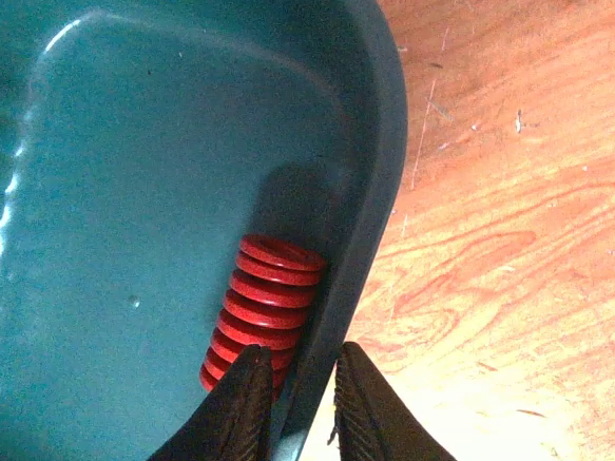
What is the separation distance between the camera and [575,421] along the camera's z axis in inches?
5.59

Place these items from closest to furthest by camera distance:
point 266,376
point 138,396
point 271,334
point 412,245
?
point 266,376 < point 271,334 < point 412,245 < point 138,396

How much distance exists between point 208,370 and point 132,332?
5.2 cm

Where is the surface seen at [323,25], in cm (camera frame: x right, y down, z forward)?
(0.5, -6.2, 12.3)

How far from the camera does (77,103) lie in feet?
0.535

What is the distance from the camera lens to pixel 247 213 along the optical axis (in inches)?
5.96

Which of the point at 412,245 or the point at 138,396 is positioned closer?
the point at 412,245

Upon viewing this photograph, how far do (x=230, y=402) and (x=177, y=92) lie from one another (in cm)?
12.5

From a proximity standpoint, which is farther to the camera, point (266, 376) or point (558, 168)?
point (558, 168)

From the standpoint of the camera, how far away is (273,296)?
0.410 ft

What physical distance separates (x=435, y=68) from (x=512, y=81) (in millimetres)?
25

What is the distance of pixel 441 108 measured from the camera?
0.460 feet

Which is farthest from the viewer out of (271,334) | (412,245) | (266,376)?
(412,245)

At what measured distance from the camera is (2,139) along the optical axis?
165 millimetres

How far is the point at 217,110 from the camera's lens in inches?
5.95

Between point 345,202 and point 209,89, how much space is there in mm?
66

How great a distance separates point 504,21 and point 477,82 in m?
0.021

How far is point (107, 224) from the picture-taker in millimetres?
165

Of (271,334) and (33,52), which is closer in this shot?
(271,334)

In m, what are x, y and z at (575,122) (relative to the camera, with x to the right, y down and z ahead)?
(0.087, -0.035, 0.133)

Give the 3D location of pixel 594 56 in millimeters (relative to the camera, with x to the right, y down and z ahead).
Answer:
(92, -56, 130)

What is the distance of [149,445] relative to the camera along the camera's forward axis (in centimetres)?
16.6

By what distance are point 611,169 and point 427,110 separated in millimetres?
61
